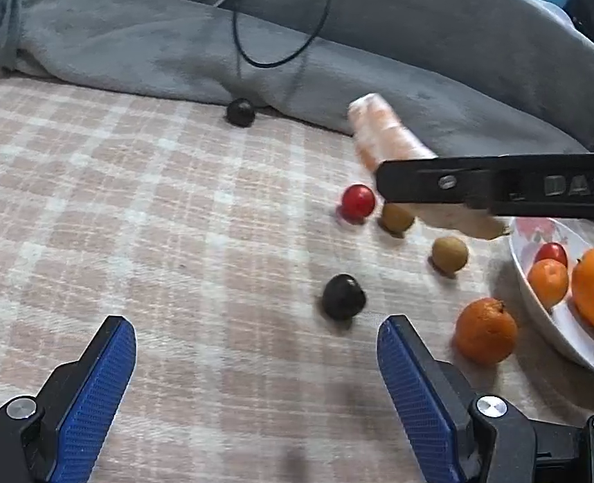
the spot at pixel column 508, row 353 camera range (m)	0.23
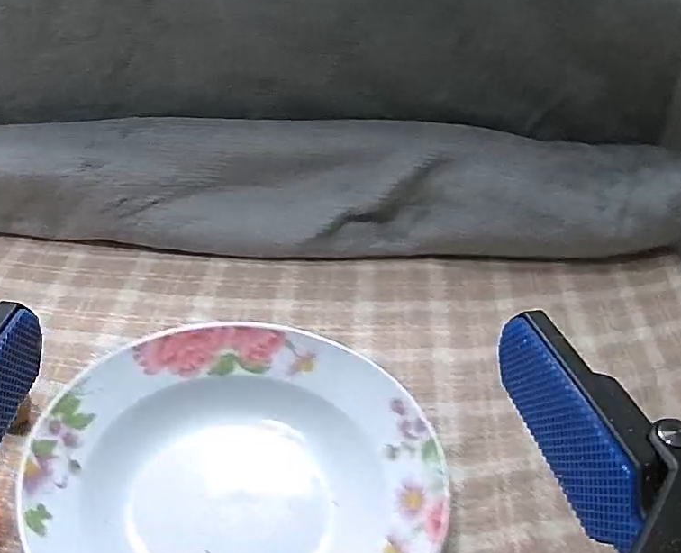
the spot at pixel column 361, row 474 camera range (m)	0.24
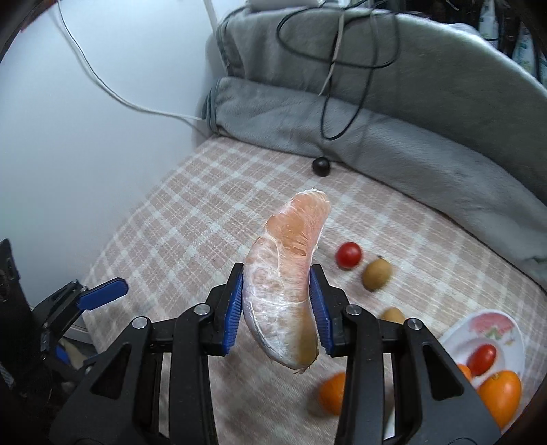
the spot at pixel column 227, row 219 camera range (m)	0.25
